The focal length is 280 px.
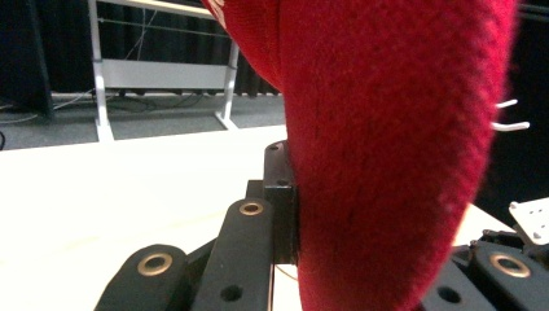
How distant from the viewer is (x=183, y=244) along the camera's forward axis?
302 millimetres

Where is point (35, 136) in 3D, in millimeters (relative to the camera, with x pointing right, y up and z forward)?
(-1171, 94, 1365)

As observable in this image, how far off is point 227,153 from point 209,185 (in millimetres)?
99

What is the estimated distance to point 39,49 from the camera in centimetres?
116.7

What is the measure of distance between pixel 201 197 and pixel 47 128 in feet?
5.02

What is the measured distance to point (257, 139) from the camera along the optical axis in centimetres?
55.6

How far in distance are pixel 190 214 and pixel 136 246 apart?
0.235 feet

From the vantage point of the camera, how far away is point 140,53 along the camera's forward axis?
1685mm

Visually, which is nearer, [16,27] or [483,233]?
[483,233]

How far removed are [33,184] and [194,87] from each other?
4.788 feet

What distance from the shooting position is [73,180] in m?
0.35

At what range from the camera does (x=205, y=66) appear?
165.6cm

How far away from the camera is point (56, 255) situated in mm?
259

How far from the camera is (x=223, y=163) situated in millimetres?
454

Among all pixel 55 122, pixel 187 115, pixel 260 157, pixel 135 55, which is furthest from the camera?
pixel 187 115

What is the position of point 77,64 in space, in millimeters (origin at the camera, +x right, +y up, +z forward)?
(-1175, 545, 1658)

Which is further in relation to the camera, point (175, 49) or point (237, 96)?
point (237, 96)
